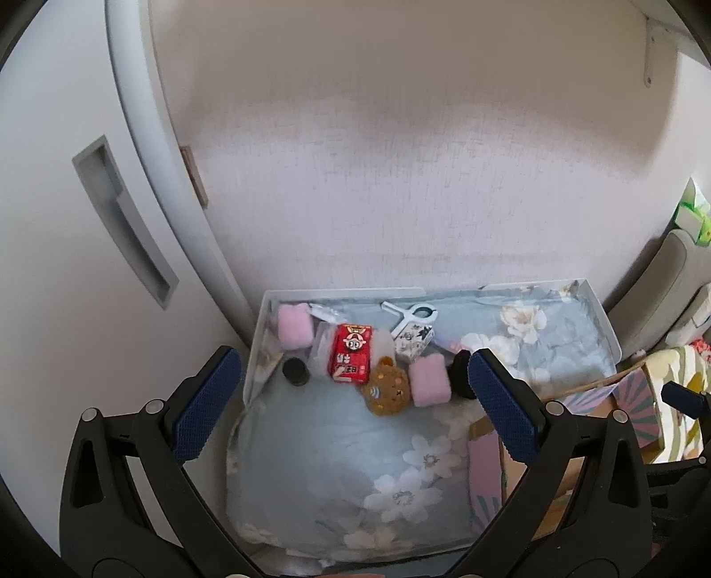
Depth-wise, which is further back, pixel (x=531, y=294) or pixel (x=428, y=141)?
pixel (x=531, y=294)
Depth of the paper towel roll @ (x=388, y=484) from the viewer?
not in frame
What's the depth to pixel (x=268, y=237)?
0.359 m
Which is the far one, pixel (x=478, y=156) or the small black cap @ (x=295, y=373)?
the small black cap @ (x=295, y=373)
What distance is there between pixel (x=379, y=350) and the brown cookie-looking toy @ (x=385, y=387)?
0.071 m
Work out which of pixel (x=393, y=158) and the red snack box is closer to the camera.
pixel (x=393, y=158)
